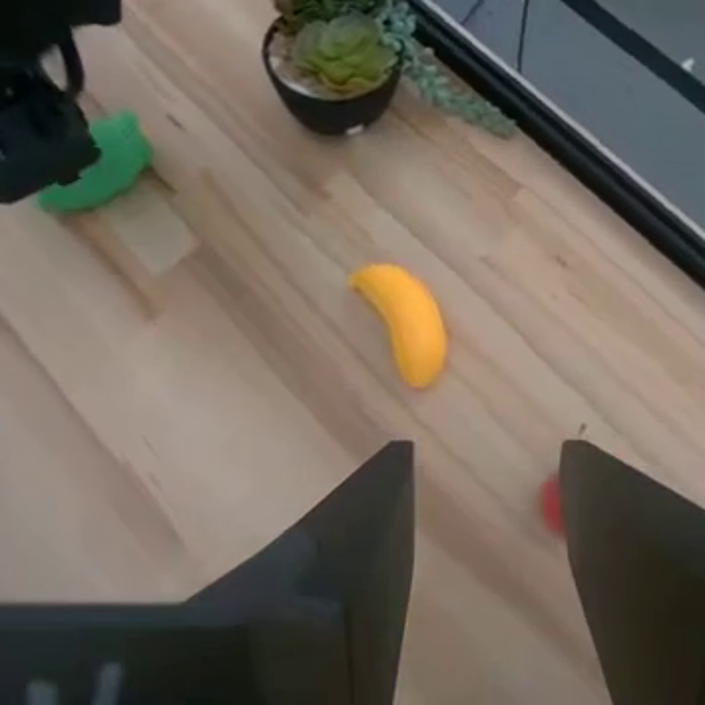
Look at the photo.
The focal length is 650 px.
How far ahead of your fingertips is the yellow banana at x=407, y=321, counting only the way the gripper faces? (Unit: mm) Reply in plain English.
The fingertips would draw level with the yellow banana at x=407, y=321 after a forward move of 309mm.
How far to the side of the end effector does the yellow banana at x=407, y=321 lie? (Unit: mm) Reply in plain English.
Measured left/right from the fingertips, the yellow banana at x=407, y=321 sits 29mm left.
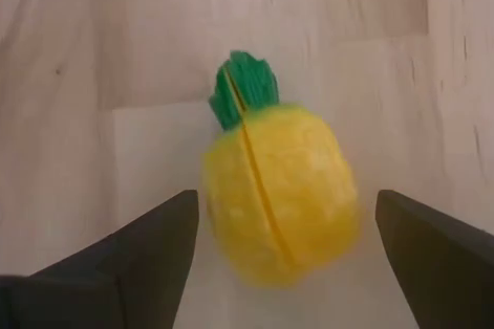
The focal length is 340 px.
How far to the side of the end effector does the toy pineapple at x=280, y=193 lie? (Unit: mm) Reply in plain English.
Measured left/right from the fingertips, the toy pineapple at x=280, y=193 sits 5mm left.
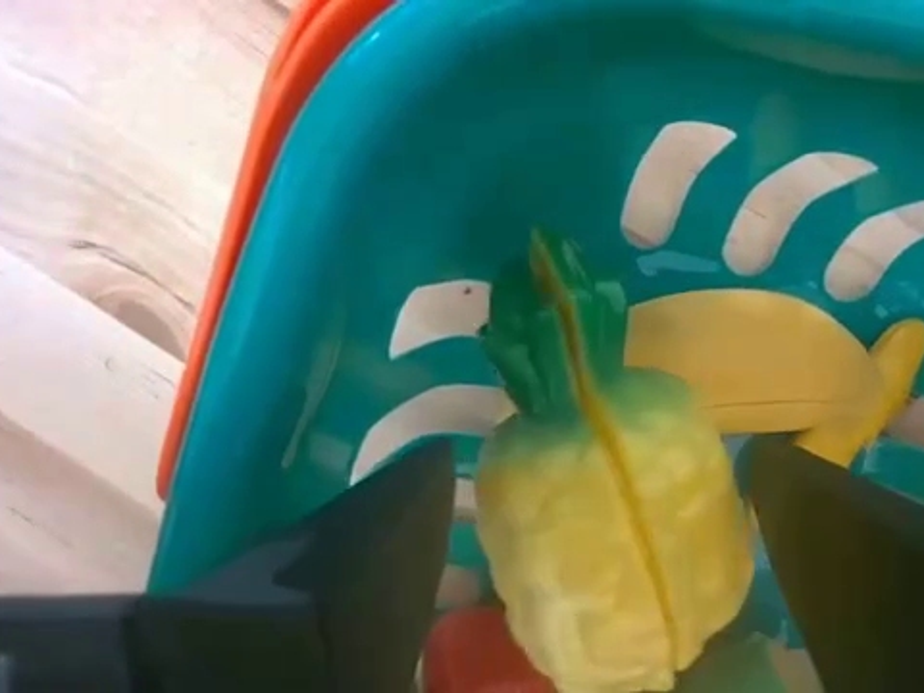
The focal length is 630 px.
How far to the side of the end effector does the yellow toy banana at x=761, y=366 lie? (Unit: mm) Reply in plain English.
Measured left/right from the fingertips, the yellow toy banana at x=761, y=366 sits 33mm right.
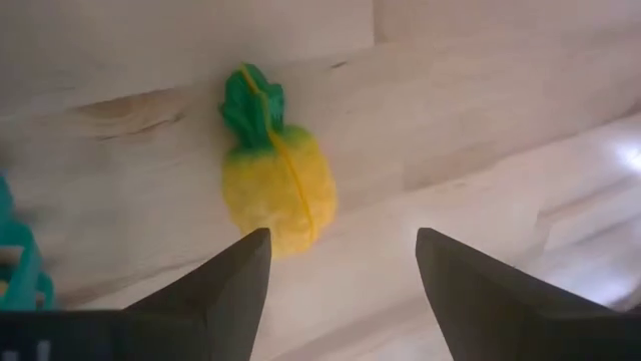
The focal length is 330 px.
How far to the side of the end effector does the green stem at x=252, y=110 lie? (Unit: mm) Reply in plain English.
Measured left/right from the fingertips, the green stem at x=252, y=110 sits 36mm left.
